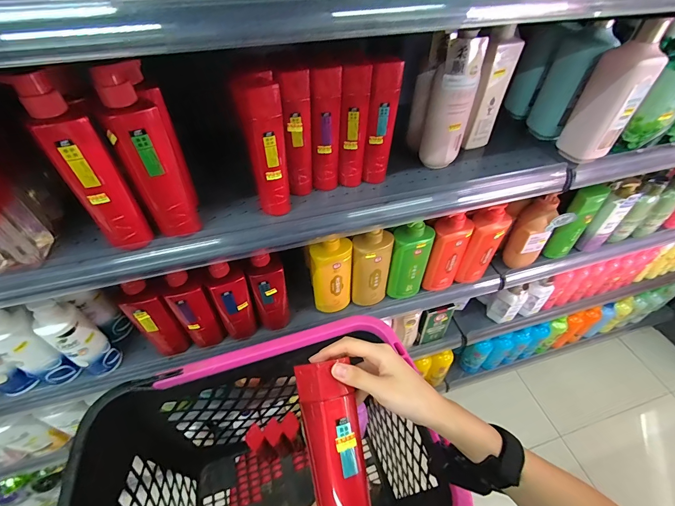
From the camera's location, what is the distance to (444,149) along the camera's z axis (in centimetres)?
58.0

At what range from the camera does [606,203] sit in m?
0.791

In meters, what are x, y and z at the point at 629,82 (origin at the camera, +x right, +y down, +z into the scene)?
(0.462, -0.270, 0.516)

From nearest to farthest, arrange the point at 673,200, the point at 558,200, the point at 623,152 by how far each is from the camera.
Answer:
the point at 623,152, the point at 558,200, the point at 673,200

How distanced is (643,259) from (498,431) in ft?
3.672

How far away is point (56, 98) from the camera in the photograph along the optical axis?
34.5cm

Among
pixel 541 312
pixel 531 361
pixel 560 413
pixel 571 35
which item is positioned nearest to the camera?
pixel 571 35

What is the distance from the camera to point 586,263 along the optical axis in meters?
0.983

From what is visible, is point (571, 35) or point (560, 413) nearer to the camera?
point (571, 35)

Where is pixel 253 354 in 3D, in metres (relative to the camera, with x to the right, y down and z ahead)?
(-0.160, 0.193, 0.620)

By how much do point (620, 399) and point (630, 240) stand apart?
1.226 m

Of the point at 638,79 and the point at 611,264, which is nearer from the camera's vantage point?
the point at 638,79

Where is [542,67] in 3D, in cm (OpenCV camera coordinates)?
(41.3, -37.3, 65.4)

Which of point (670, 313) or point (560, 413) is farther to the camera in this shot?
point (560, 413)

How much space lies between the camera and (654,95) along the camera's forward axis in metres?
0.562

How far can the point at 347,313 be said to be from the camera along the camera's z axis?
2.632 ft

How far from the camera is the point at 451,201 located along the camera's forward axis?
0.620 m

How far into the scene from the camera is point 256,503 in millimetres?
813

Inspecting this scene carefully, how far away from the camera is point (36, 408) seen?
737mm

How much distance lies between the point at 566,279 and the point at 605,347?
87.4 centimetres

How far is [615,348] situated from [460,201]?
155.5cm

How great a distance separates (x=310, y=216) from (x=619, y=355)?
5.919 ft

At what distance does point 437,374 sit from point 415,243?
0.783 m
